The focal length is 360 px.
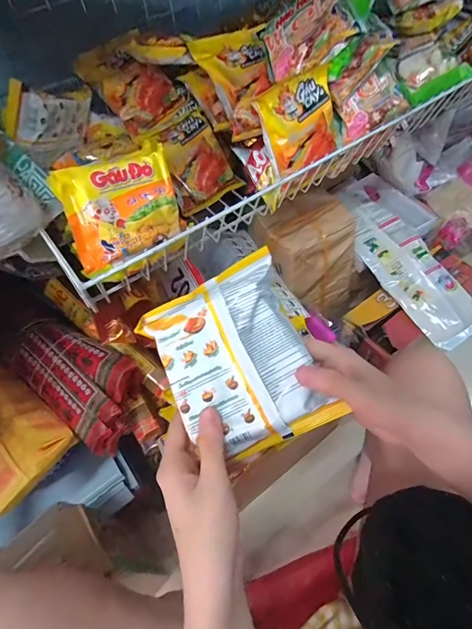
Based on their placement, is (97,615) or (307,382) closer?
(307,382)

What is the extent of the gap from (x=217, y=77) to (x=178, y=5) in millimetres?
284

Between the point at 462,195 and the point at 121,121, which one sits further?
the point at 462,195

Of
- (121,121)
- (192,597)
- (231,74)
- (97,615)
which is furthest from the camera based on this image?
(121,121)

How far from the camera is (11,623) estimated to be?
384 mm

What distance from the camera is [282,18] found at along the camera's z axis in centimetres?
50.2

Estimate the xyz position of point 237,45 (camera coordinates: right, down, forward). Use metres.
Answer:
(0.003, -0.399, 0.535)

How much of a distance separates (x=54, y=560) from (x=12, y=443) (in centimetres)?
17.0

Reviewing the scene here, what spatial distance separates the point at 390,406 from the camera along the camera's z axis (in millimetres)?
279

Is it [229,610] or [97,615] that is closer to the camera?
[229,610]

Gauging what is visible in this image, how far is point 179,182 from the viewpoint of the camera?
1.844 feet

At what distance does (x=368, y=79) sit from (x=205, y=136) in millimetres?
257

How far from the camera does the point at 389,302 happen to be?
0.710m

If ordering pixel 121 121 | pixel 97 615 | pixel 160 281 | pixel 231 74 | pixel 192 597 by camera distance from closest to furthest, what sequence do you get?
pixel 192 597 < pixel 97 615 < pixel 231 74 < pixel 121 121 < pixel 160 281

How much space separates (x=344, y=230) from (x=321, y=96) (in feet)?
0.733

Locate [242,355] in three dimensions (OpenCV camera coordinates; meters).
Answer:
(0.005, 0.031, 0.280)

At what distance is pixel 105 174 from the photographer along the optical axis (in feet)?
1.274

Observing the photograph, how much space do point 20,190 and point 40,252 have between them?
9.4 cm

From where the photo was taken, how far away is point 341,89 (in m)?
0.527

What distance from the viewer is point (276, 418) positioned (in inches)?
10.89

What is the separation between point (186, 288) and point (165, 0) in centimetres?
51.7

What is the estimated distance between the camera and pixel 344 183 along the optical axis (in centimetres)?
85.9

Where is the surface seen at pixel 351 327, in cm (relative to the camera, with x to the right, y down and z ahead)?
(21.7, 2.4, 68.1)
